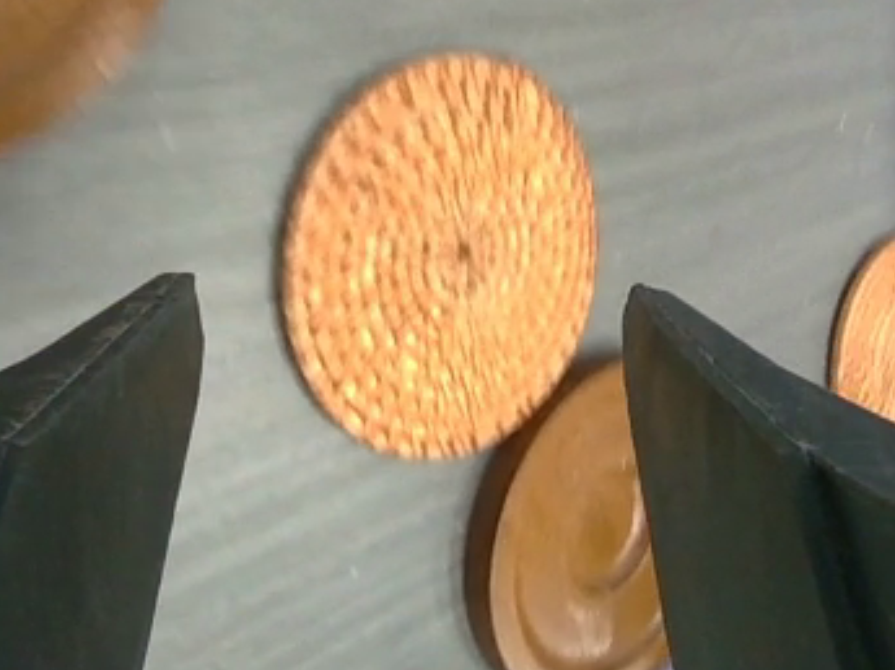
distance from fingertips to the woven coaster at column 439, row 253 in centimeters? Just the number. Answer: 11.6
